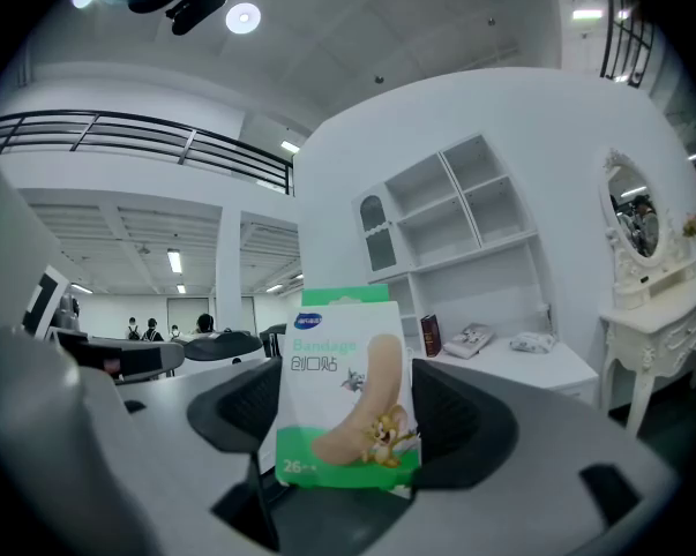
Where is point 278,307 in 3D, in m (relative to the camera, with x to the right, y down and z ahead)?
(-2.982, 1.280, 7.156)

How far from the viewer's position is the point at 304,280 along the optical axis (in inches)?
88.36

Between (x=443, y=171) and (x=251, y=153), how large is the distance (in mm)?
2894

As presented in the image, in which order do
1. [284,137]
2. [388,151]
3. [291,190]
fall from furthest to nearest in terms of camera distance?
1. [284,137]
2. [291,190]
3. [388,151]

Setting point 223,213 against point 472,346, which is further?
point 223,213

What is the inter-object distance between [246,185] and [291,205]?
696mm

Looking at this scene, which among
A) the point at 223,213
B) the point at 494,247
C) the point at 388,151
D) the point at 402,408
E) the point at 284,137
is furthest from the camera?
the point at 284,137

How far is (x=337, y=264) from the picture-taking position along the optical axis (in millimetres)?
1793

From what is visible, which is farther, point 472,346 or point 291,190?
point 291,190

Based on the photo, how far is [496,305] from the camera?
2.842 ft

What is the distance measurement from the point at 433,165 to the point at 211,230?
311.3 cm

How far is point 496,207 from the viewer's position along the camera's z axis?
32.80 inches

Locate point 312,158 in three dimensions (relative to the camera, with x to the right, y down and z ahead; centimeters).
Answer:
(-51.6, -174.1, 220.7)

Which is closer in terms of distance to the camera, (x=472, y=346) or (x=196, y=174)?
(x=472, y=346)

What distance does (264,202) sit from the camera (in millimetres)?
2057

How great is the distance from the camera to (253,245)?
3.20 metres

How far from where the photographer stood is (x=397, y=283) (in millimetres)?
1324

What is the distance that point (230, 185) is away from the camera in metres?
1.72

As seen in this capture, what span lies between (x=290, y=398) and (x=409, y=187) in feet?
4.72

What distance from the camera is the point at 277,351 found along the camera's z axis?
1.25 m

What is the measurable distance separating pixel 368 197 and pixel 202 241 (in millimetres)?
3111

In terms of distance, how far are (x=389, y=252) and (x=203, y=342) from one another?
3.950 feet

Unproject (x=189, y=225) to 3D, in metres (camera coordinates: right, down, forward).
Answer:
(-2.428, -0.800, 2.054)
